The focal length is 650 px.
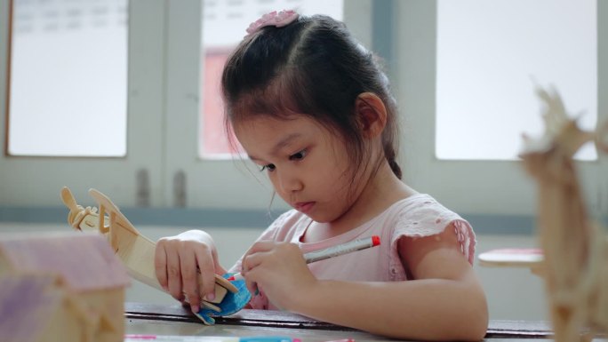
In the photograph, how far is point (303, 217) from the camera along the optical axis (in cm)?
97

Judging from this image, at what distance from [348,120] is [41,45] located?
110cm

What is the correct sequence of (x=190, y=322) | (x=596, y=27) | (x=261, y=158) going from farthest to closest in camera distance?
(x=596, y=27)
(x=261, y=158)
(x=190, y=322)

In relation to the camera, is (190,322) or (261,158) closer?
(190,322)

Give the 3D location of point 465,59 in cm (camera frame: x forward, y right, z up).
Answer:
(138, 34, 24)

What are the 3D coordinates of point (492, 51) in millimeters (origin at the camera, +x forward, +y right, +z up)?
(1362, 393, 251)

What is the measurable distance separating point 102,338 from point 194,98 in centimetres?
122

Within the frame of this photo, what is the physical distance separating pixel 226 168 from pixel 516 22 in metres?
0.70

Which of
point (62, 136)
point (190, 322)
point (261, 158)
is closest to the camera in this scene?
point (190, 322)

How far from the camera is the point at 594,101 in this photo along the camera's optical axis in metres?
1.32

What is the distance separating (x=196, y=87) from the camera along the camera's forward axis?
1478mm

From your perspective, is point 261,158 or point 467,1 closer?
point 261,158

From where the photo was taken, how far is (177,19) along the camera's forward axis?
4.88ft

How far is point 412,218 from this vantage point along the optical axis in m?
0.69

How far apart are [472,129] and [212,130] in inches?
23.0

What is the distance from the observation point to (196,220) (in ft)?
4.66

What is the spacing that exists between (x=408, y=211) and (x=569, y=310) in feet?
1.57

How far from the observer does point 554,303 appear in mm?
246

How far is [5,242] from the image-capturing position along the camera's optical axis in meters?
0.26

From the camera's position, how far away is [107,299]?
0.29 m

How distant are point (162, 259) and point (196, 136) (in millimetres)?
814

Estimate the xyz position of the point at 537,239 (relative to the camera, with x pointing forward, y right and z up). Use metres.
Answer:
(0.24, 0.09, -0.03)

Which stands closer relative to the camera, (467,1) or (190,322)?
(190,322)
